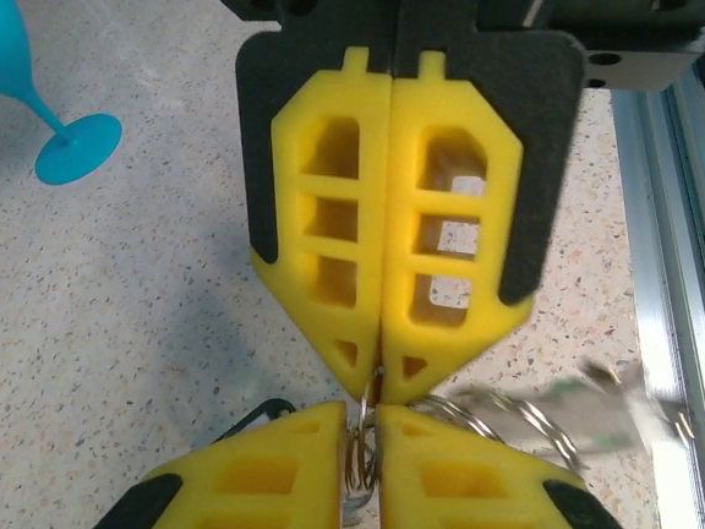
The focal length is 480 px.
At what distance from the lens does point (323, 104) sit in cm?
7.2

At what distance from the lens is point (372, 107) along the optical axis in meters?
0.07

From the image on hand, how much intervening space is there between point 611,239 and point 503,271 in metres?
0.18

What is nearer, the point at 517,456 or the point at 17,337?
the point at 517,456

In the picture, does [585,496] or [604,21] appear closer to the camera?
[585,496]

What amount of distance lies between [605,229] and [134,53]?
42.7 centimetres

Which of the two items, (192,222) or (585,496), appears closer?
(585,496)

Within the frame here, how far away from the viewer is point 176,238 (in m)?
0.30

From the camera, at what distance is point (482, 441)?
2.92 inches

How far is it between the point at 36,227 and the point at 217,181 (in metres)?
0.14

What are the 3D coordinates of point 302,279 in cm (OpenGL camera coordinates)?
(-0.9, -0.3, -8.6)

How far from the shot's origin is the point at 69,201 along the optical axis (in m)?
0.34

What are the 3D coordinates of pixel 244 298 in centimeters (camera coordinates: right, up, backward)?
(-5.9, -1.8, -26.0)

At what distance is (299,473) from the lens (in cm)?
6.7

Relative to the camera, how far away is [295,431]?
0.08 m

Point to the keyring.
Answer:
(581,404)

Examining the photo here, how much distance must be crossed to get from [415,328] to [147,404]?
0.671ft

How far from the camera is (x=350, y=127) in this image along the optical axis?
0.07 m
